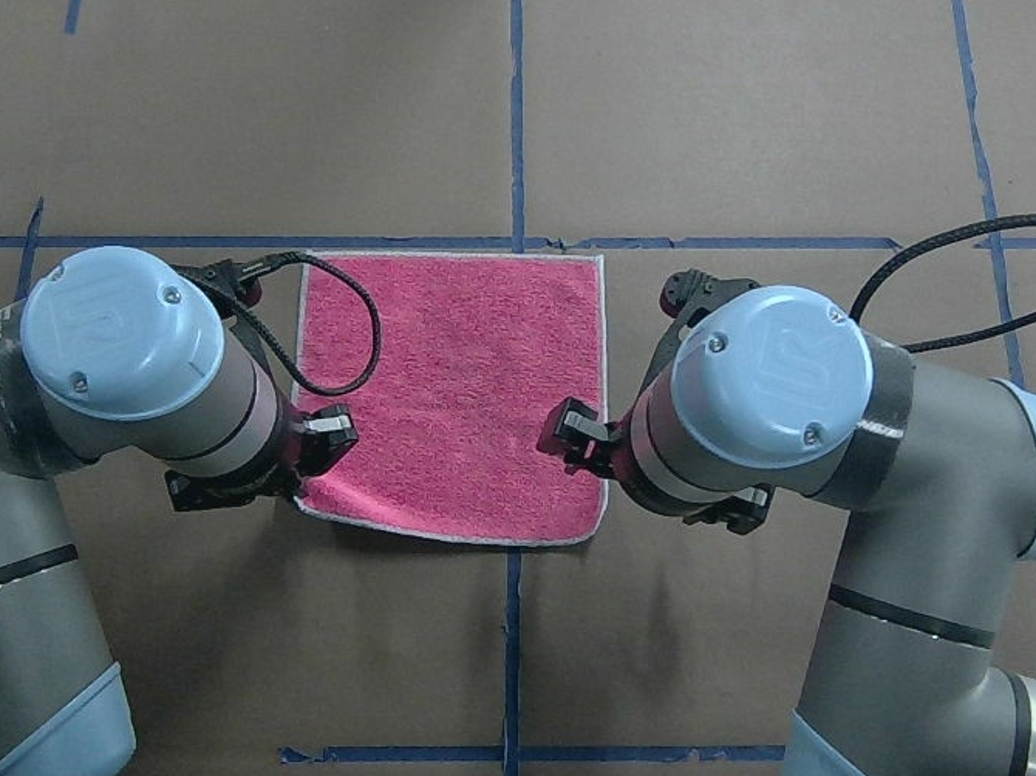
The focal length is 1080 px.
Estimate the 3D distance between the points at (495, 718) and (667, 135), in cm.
50.2
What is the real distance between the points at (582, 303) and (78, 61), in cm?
49.7
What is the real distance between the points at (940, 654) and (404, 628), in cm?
42.5
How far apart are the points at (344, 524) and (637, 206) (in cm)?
35.6
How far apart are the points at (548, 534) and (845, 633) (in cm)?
34.8
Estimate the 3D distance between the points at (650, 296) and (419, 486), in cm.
24.3
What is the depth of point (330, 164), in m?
0.926
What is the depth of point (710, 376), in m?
0.450
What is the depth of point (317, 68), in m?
0.953
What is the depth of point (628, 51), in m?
0.972
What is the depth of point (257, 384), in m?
0.574
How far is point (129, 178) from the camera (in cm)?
91.5
